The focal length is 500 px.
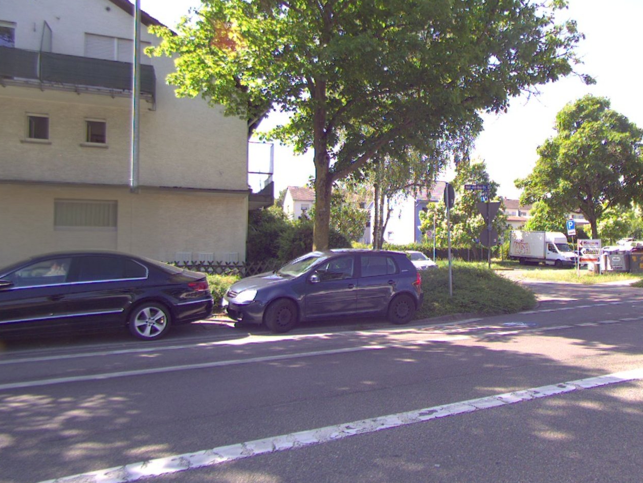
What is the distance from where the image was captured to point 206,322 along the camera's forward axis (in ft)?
33.1

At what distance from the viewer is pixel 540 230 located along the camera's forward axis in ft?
142

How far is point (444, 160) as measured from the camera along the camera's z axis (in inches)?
885

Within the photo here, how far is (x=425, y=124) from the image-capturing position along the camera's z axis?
1169cm

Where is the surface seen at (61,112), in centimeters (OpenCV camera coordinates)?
(-827, -398, 1751)

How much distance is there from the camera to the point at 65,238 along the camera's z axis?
57.5 feet

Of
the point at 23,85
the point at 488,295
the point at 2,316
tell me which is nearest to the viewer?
the point at 2,316

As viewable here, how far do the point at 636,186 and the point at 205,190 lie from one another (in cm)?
2444

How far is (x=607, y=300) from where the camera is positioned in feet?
42.2

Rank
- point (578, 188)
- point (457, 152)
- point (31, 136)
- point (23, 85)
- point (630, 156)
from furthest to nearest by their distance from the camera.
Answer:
point (578, 188) → point (630, 156) → point (457, 152) → point (31, 136) → point (23, 85)

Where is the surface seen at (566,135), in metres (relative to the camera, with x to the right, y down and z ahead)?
(13.88, -5.77, 26.95)

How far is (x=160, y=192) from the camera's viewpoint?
60.0 feet

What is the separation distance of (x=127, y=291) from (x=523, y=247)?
140ft

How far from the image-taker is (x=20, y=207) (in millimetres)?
17354

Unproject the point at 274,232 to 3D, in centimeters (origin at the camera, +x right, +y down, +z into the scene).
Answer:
(-168, -34, 1927)

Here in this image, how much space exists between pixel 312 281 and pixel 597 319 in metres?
5.66

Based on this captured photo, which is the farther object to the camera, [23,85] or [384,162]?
[384,162]

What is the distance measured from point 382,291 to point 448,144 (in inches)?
558

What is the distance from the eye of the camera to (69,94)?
17.1m

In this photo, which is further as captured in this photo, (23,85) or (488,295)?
(23,85)

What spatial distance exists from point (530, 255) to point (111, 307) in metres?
43.0

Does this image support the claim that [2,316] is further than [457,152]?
No

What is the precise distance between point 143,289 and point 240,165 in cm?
1074
